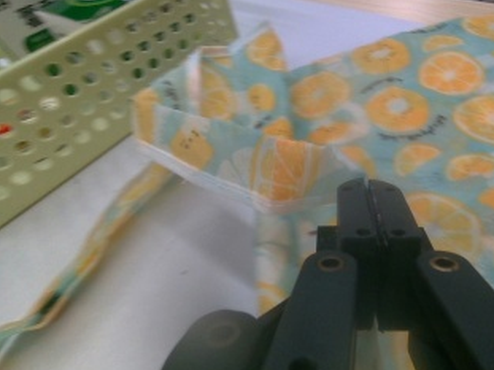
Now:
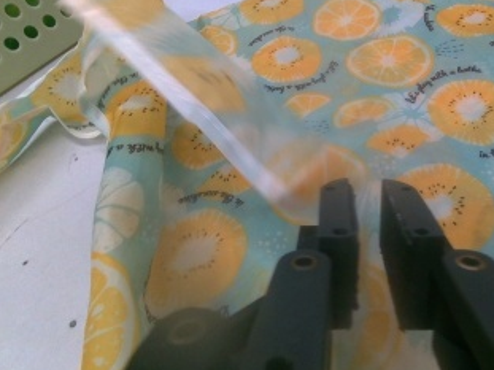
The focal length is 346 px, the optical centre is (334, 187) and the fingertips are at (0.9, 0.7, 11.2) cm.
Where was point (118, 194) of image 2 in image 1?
[271, 232]
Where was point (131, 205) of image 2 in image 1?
[285, 241]
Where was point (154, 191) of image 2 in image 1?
[294, 226]
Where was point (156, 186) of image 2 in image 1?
[295, 222]
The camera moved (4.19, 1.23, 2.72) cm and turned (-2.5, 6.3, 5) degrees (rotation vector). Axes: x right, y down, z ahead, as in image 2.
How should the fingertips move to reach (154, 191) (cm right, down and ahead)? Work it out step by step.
In image 1: (294, 226)
Lens distortion: small
Without the rotation = (294, 226) rotated by (2.5, -6.3, -5) degrees = (258, 216)
Shift in x = 258 − 154 = 104 px
Pixels from centre = 258 − 334 = -76 px
Depth = (focal length × move right − pixels from centre × move ahead) / shift = (346 × 4.19 − (-76) × 2.72) / 104 = (1449.74 − (-206.72)) / 104 = 1656.46 / 104 = 15.9 cm
Right of the camera = (x − centre x) × depth / focal length = (154 − 334) × 15.9 / 346 = -8.3 cm
Down from the camera = (y − centre y) × depth / focal length = (191 − 187) × 15.9 / 346 = 0.2 cm
Offset = (right, down, depth) − fingertips = (-8.3, 0.2, 15.9) − (0.9, 0.7, 11.2) = (-9.2, -0.5, 4.7) cm
Is that point where the fingertips would close? no
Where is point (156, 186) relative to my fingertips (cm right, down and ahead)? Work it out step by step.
In image 1: (295, 222)
Lens distortion: small
Without the rotation = (295, 222) rotated by (2.5, -6.3, -5) degrees = (259, 212)
Shift in x = 259 − 156 = 103 px
Pixels from centre = 259 − 334 = -75 px
Depth = (focal length × move right − pixels from centre × move ahead) / shift = (346 × 4.19 − (-75) × 2.72) / 103 = (1449.74 − (-204)) / 103 = 1653.74 / 103 = 16.1 cm
Right of the camera = (x − centre x) × depth / focal length = (156 − 334) × 16.1 / 346 = -8.3 cm
Down from the camera = (y − centre y) × depth / focal length = (186 − 187) × 16.1 / 346 = 0.0 cm
Offset = (right, down, depth) − fingertips = (-8.3, 0.0, 16.1) − (0.9, 0.7, 11.2) = (-9.2, -0.7, 4.9) cm
Is that point where the fingertips would close? no
